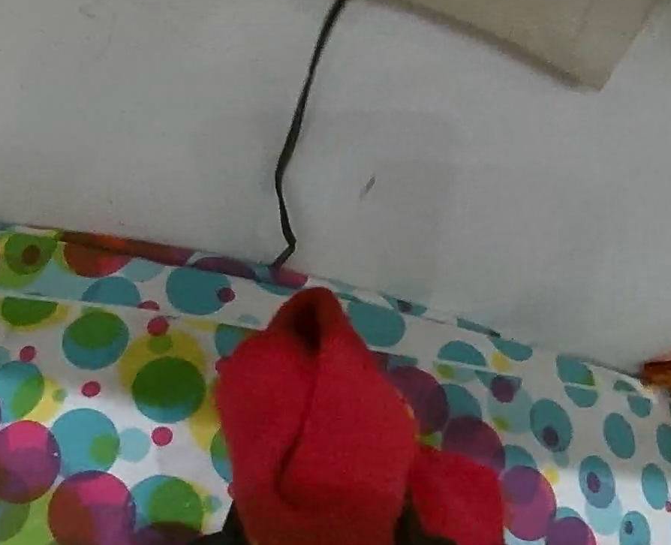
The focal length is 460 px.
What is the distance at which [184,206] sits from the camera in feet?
0.55

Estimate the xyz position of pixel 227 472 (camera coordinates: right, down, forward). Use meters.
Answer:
(-0.034, 0.061, 0.129)

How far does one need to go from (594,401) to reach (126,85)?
0.23 metres

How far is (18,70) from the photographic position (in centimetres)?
12.1

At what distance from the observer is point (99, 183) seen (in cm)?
15.8

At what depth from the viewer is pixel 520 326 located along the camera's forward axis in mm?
204

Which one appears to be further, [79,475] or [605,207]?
[605,207]

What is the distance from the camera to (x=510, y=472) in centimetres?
15.4

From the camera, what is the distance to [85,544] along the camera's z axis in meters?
0.10

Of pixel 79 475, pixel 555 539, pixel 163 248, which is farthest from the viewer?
pixel 163 248

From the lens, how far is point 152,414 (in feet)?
0.44

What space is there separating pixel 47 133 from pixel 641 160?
0.688 feet

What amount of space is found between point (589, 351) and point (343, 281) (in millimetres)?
133

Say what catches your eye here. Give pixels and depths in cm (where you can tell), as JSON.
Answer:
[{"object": "red sock", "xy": [321, 450], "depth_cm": 8.5}, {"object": "black cable", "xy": [300, 113]}, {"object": "white wall", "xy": [103, 120], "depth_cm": 13.9}]

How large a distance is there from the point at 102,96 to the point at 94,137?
0.02 meters

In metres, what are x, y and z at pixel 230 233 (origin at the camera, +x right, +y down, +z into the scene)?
(-0.040, -0.016, 0.176)

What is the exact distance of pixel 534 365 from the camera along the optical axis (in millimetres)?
195
